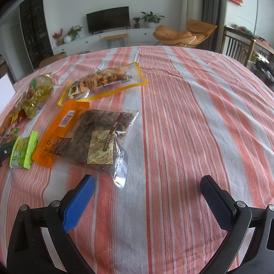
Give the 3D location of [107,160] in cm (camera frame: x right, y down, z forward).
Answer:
(-2.8, 2.1, 11.6)

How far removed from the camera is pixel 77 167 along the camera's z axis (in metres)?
0.130

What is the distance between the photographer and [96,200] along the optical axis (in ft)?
0.355

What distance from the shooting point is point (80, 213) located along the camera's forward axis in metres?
0.077

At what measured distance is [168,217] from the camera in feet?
0.310

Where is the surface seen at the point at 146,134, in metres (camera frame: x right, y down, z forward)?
(0.011, -0.002, 0.151)

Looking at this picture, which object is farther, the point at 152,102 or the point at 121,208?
the point at 152,102

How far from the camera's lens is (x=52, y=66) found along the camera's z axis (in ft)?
1.334

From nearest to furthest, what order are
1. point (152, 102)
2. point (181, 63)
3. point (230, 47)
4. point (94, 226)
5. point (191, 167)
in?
point (94, 226) < point (191, 167) < point (152, 102) < point (181, 63) < point (230, 47)

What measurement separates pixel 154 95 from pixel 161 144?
0.092 m

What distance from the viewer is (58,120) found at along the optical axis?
171 millimetres

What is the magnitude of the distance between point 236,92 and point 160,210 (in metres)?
0.267

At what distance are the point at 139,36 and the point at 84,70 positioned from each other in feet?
7.792

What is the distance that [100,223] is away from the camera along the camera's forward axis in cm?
9.4

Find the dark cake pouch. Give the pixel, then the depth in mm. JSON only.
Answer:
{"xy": [97, 141], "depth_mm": 130}

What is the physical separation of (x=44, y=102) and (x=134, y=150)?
216mm

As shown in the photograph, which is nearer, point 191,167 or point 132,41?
point 191,167

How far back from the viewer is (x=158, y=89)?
20.8cm
